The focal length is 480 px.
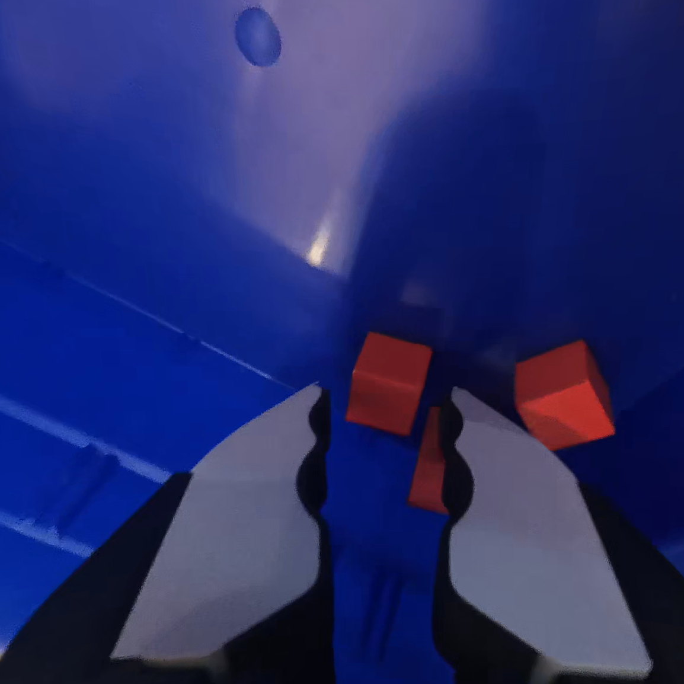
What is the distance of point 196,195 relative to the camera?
142 mm

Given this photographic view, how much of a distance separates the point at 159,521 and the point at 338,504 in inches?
3.19

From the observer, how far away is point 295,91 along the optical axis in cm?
12.0

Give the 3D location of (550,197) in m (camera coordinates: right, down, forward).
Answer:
(0.049, -0.032, 0.114)

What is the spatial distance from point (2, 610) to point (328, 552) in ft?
0.290

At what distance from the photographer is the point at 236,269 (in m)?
0.152

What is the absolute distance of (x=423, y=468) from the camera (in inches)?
5.58

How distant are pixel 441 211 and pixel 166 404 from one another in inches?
3.92

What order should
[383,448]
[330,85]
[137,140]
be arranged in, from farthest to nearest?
[383,448], [137,140], [330,85]

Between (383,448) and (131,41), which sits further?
(383,448)

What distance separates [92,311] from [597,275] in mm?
152

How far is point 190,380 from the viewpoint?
163 millimetres

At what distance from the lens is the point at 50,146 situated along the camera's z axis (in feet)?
0.484

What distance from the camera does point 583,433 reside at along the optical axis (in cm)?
12.2

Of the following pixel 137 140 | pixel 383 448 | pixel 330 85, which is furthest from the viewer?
pixel 383 448

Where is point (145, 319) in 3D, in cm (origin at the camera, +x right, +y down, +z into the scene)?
(-6.4, -0.5, 17.1)

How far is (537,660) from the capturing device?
0.054 metres

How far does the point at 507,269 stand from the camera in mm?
126

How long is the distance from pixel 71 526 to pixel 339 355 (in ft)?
0.292

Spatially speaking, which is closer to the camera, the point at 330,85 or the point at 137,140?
the point at 330,85

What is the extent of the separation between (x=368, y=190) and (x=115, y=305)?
9.6 cm

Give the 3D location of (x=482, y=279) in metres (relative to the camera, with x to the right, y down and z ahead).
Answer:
(0.038, -0.016, 0.130)
